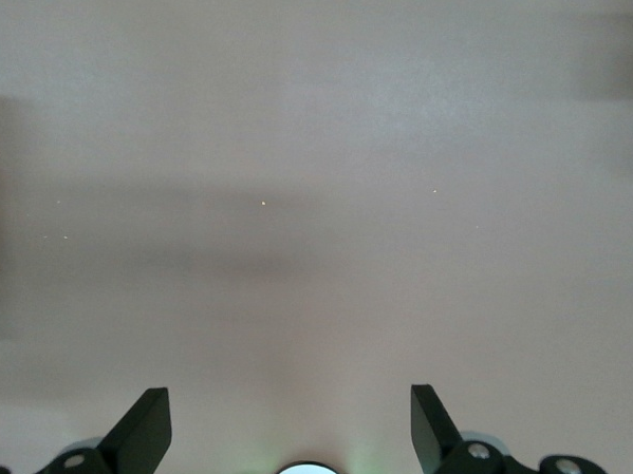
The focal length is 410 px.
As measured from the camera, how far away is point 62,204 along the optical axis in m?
0.621

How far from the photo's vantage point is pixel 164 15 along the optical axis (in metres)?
0.549

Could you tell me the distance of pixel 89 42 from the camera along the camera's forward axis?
0.563 metres

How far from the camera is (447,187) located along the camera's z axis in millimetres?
580

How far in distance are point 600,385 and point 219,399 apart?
62.2 cm

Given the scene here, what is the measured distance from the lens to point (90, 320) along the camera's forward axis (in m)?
0.667

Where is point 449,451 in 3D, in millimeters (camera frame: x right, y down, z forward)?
(37, 59, 111)

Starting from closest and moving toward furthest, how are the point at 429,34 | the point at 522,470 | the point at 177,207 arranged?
1. the point at 522,470
2. the point at 429,34
3. the point at 177,207

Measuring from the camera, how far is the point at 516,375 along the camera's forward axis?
643 mm

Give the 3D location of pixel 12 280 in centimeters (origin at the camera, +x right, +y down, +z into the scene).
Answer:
(-49.3, 7.0, 65.7)

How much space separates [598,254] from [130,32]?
73.2cm

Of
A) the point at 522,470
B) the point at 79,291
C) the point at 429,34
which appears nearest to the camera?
the point at 522,470

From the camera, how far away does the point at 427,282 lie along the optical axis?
2.019ft

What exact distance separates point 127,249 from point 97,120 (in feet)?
0.634

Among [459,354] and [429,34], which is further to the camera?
[459,354]

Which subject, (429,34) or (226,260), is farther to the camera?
(226,260)

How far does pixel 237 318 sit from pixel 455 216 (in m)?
0.369

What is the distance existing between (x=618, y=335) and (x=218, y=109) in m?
0.687

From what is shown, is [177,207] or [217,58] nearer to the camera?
[217,58]

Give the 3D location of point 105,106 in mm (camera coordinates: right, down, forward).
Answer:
(-301, -186, 582)

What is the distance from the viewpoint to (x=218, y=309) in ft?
2.125

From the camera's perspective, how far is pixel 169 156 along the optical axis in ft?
1.949

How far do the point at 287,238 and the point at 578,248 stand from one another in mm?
425
